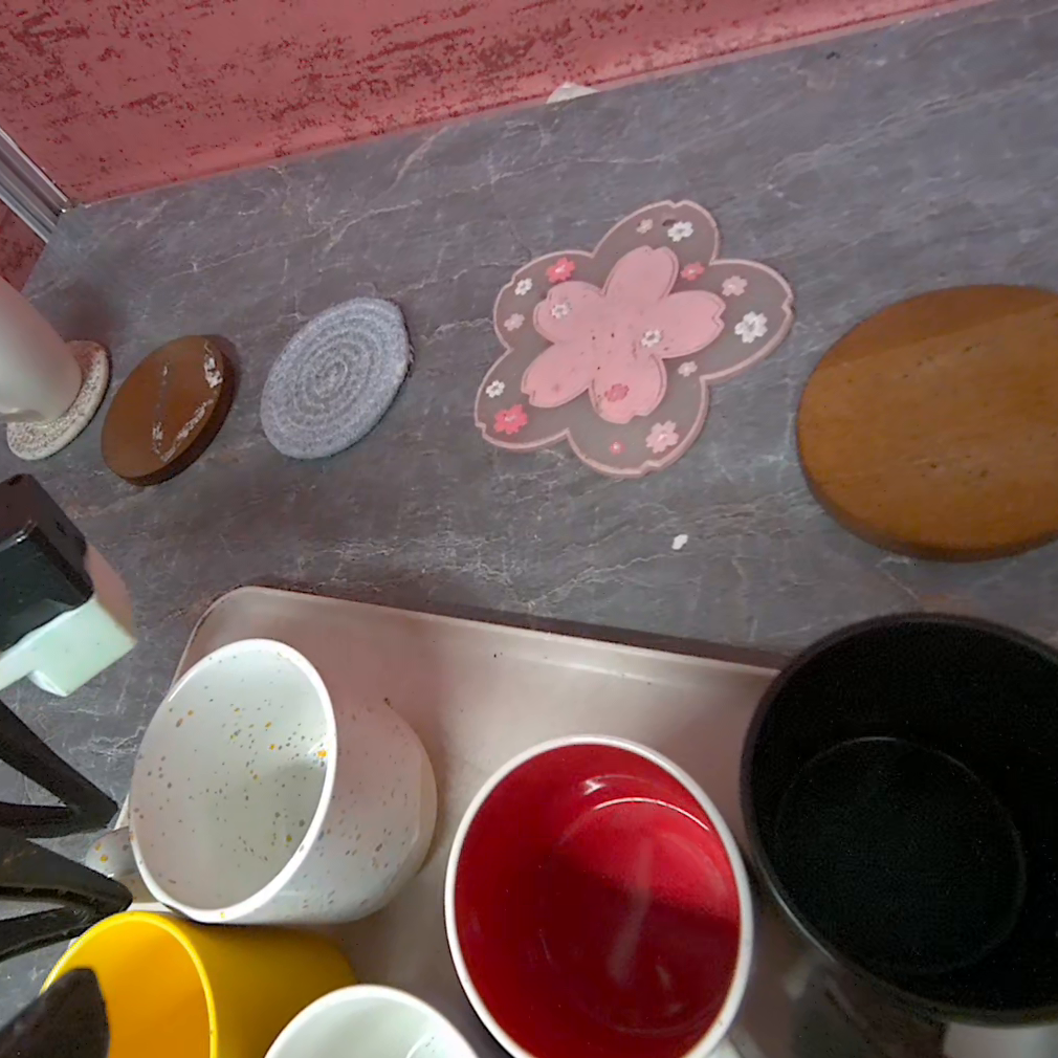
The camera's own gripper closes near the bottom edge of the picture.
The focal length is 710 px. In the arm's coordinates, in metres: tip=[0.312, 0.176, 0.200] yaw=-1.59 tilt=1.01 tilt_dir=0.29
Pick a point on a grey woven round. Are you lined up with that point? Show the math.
Grey woven round: pixel (343, 364)
Going straight down, the gripper lands at: (662, 1014)
Error right in the picture ≈ -0.148 m
Error up in the picture ≈ 0.328 m
Picture right, in the arm's axes = (cos(yaw), sin(yaw)) = (cos(-1.59), sin(-1.59)) = (-0.019, -1.000)
Picture up, in the arm's axes = (-sin(yaw), cos(yaw)) = (1.000, -0.019)
Move = error right · picture right + error up · picture up = -0.148 · (-0.019, -1.000) + 0.328 · (1.000, -0.019) = (0.331, 0.142) m
Goal = tip + move = (0.312, 0.176) + (0.331, 0.142) = (0.643, 0.318) m
Distance to move = √(0.331² + 0.142²) = 0.360 m
Lined up (within 0.02 m)? 0.360 ≥ 0.02, so no
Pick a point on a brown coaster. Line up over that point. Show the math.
Brown coaster: pixel (978, 408)
Going straight down, the gripper lands at: (662, 1014)
Error right in the picture ≈ 0.139 m
Error up in the picture ≈ 0.189 m
Picture right, in the arm's axes = (cos(yaw), sin(yaw)) = (cos(-1.59), sin(-1.59)) = (-0.019, -1.000)
Picture up, in the arm's axes = (-sin(yaw), cos(yaw)) = (1.000, -0.019)
Move = error right · picture right + error up · picture up = 0.139 · (-0.019, -1.000) + 0.189 · (1.000, -0.019) = (0.186, -0.143) m
Goal = tip + move = (0.312, 0.176) + (0.186, -0.143) = (0.498, 0.033) m
Distance to move = √(0.186² + (-0.143)²) = 0.235 m
Already lined up (within 0.02 m)? 0.235 ≥ 0.02, so no
